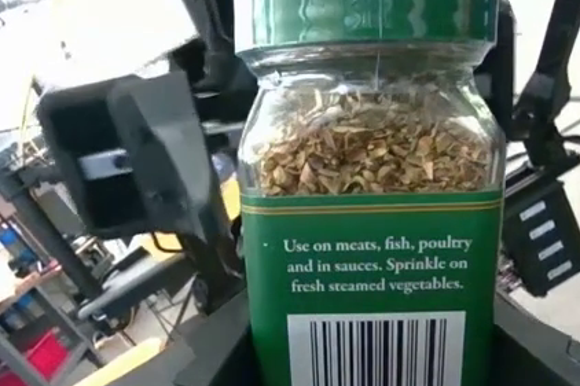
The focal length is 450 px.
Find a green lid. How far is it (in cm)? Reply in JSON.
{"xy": [298, 7], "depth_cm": 6.8}
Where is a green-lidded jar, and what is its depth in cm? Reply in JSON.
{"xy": [371, 149], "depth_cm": 7.0}
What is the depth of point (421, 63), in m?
0.071
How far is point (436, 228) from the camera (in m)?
0.071
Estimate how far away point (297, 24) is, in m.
0.069
